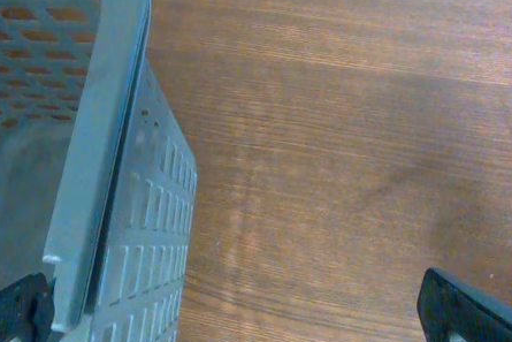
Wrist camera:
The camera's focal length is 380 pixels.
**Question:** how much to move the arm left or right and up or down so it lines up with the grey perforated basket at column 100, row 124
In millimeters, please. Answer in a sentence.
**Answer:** I'd say 44 mm left and 29 mm up.

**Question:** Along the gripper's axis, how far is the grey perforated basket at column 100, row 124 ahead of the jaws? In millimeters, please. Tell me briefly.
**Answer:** 42 mm.

